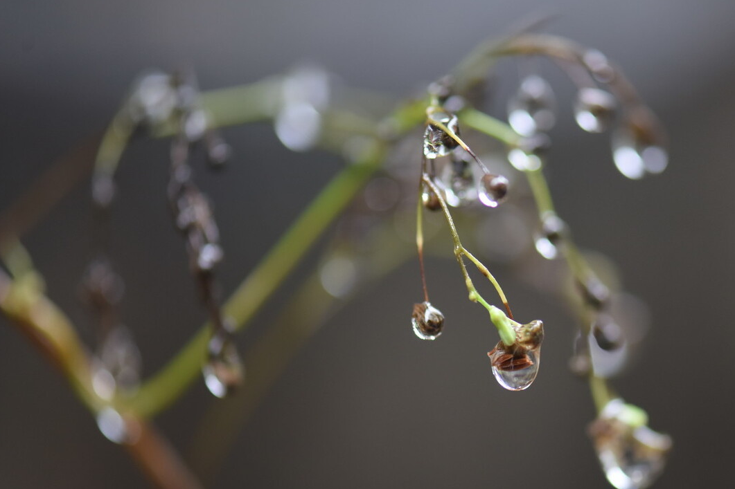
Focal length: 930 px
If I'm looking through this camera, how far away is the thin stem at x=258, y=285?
6.5 cm.
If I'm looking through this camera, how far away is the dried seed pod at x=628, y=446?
4.9 cm.
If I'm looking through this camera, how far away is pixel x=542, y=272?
7.5 cm.
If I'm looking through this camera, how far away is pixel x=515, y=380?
3.9 cm.
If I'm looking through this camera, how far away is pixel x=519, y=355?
3.8 cm.
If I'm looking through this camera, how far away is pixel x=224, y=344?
4.7 cm.
